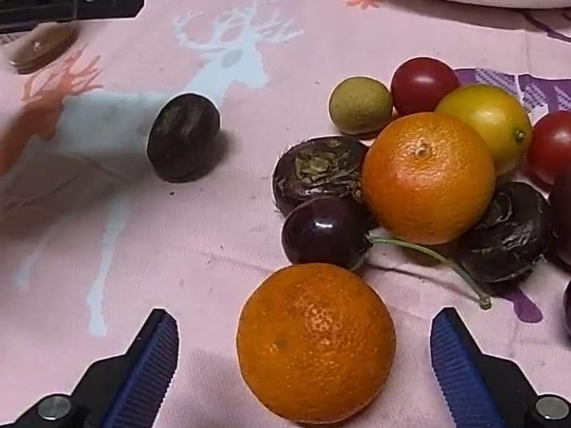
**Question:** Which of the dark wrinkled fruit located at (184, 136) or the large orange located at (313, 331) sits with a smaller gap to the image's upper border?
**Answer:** the dark wrinkled fruit

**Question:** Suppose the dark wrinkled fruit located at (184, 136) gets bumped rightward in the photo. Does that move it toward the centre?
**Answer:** yes

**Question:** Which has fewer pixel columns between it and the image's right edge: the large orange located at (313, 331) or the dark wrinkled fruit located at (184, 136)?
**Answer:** the large orange

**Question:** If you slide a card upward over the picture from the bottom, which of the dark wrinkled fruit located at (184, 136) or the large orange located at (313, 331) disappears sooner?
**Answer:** the large orange

